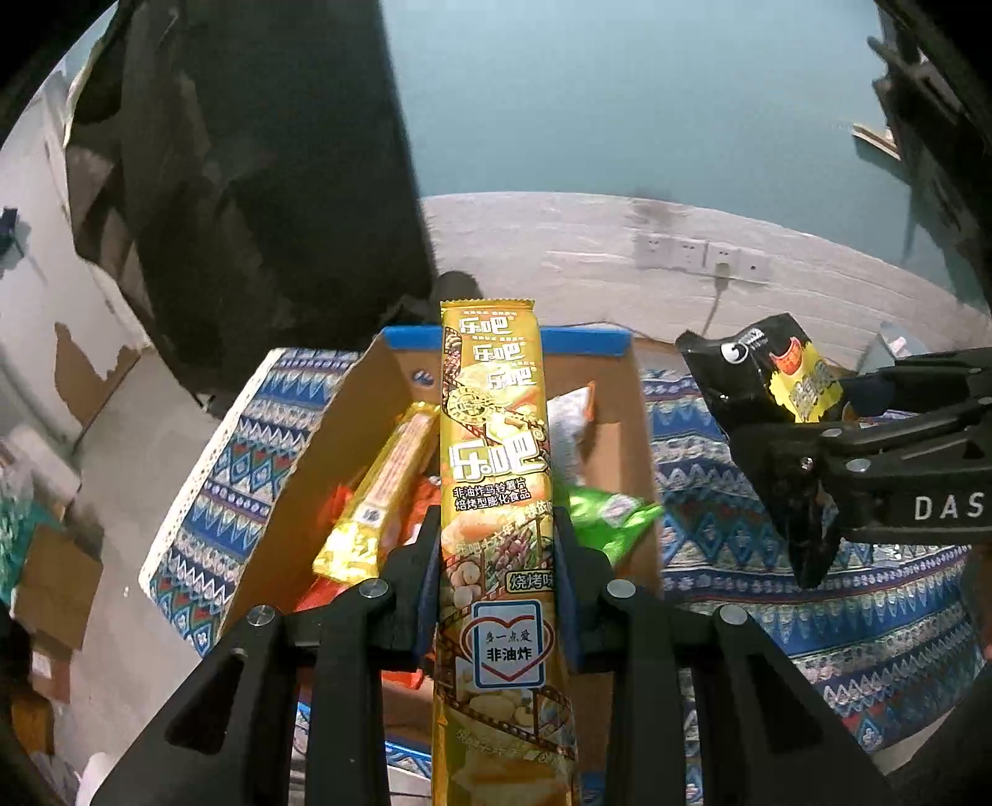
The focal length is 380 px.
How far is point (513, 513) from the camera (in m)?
0.106
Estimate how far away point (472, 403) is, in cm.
12.8
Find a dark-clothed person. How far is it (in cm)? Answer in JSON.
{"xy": [260, 155], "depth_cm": 35.7}
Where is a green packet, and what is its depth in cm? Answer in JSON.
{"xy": [611, 521], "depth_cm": 18.4}
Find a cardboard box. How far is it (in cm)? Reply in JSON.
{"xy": [309, 470], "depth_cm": 24.4}
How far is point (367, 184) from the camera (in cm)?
59.5
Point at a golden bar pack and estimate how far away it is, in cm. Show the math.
Position in the image: (378, 496)
Opposite edges: (360, 481), (409, 511)
Size in the image = √((409 − 360)² + (511 − 481)²) = 57 px
Actual size ≈ 4.0 cm
Depth = focal length × actual size ÷ size in the image = 380 × 4.0 ÷ 57 = 26.7 cm
